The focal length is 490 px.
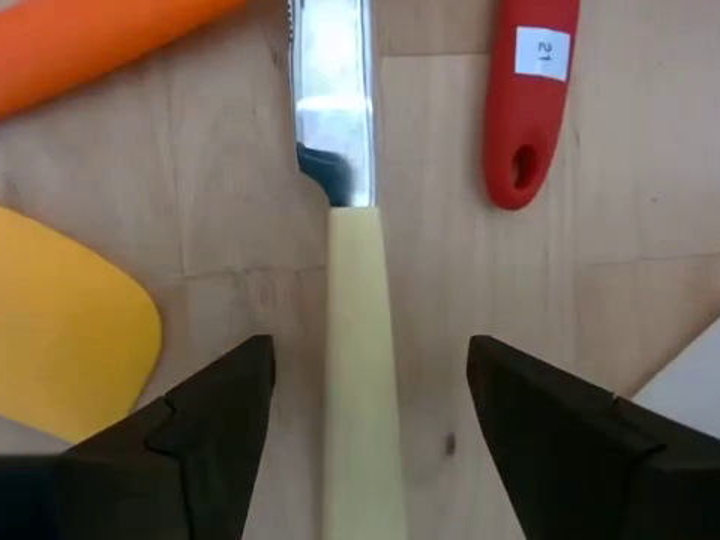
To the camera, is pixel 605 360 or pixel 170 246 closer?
pixel 170 246

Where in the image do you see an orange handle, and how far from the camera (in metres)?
(35, 62), 0.085 metres

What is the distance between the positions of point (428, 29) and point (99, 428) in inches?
4.37

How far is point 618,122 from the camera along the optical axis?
0.392 feet

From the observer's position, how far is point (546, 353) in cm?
12.2

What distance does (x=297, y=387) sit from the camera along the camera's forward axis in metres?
0.109

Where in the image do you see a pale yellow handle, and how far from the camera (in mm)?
[356,345], 97 mm

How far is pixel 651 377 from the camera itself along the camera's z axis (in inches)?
5.07

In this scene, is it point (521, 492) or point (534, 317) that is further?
point (534, 317)

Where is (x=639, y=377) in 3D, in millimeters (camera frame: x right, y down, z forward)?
(70, 27, 128)

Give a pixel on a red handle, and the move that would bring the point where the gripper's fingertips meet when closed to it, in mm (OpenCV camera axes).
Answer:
(528,105), offset (34, -54, -5)

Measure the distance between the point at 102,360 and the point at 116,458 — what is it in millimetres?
50

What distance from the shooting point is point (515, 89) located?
0.338 feet

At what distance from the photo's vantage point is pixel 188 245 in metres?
0.099

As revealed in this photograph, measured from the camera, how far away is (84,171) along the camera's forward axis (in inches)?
3.66

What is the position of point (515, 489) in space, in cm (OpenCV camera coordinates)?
(2.7, 3.9, 8.8)

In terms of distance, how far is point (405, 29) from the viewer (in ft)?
0.345

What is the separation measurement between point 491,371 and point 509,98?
5.6 cm

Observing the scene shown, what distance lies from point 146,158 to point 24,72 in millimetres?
26
